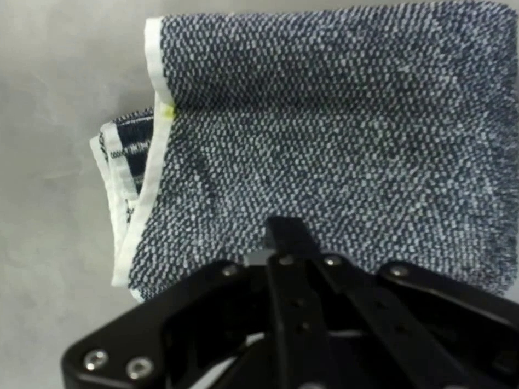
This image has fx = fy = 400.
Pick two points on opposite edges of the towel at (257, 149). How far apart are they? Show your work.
Physical size ≈ 24.1 cm
Opposite edges: (94, 152), (518, 146)
Apparent size = √((518 − 94)² + (152 − 146)²) = 424 px
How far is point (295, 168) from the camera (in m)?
0.202
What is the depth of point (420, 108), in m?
0.185
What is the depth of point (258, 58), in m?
0.188
